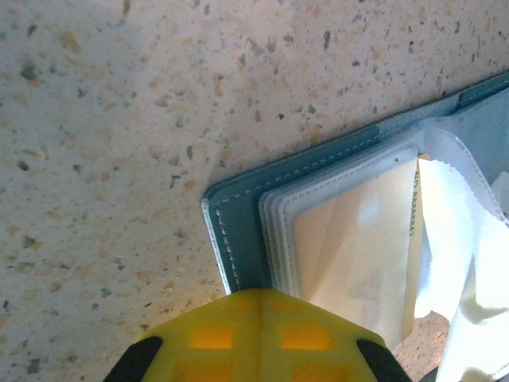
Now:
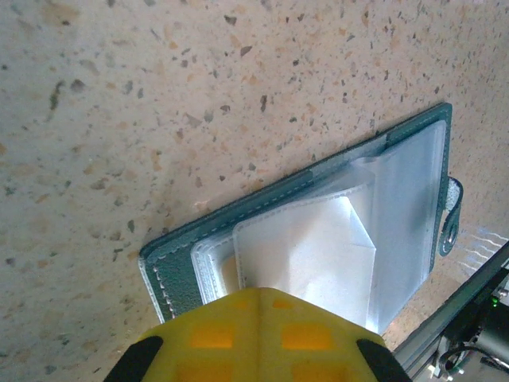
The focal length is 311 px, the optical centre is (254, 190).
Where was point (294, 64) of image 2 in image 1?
[360, 1]
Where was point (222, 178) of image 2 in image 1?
[281, 116]
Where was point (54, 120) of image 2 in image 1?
[125, 25]
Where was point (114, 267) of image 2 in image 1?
[171, 194]
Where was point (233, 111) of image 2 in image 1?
[296, 44]
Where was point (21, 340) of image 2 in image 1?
[81, 254]
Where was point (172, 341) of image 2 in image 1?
on the gripper
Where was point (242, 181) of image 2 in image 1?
[301, 123]
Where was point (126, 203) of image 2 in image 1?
[187, 126]
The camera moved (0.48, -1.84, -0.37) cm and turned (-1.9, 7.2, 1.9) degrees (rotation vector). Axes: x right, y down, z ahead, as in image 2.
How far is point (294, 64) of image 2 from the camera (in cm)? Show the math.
Match in image 1: (360, 1)
Lens distortion: small
Without the rotation = (360, 1) rotated by (1.9, -7.2, -1.9) degrees = (313, -10)
Disparity in y = -10 - 64 = -74 px
Pixels from centre = -10 - 190 = -200 px
Depth = (focal length * move down - pixels from centre * move ahead) / disparity = (311 * (-1.84) - (-200) * (-0.37)) / (-74) = (-572.24 - 74) / (-74) = -646.24 / (-74) = 8.7 cm
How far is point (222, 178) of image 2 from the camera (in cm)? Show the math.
Match in image 1: (281, 116)
Lens distortion: small
Without the rotation = (281, 116) rotated by (1.9, -7.2, -1.9) degrees = (239, 105)
Disparity in y = 105 - 178 = -73 px
Pixels from centre = 105 - 190 = -85 px
Depth = (focal length * move down - pixels from centre * move ahead) / disparity = (311 * (-1.84) - (-85) * (-0.37)) / (-73) = (-572.24 - 31.45) / (-73) = -603.69 / (-73) = 8.3 cm
